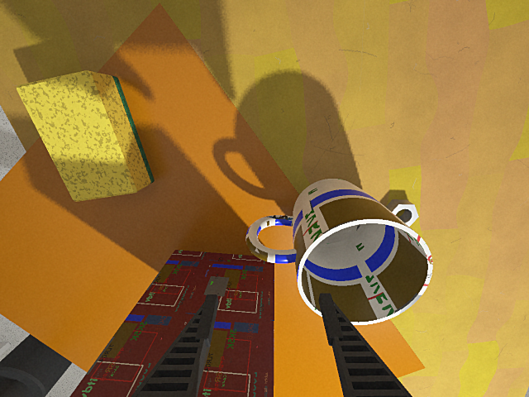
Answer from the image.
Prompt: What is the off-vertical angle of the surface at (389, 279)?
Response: 1°.

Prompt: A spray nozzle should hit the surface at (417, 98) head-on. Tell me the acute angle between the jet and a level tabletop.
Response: 90°.

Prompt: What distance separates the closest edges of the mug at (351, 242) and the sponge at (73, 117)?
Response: 11 cm.

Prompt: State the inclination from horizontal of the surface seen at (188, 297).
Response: 90°.

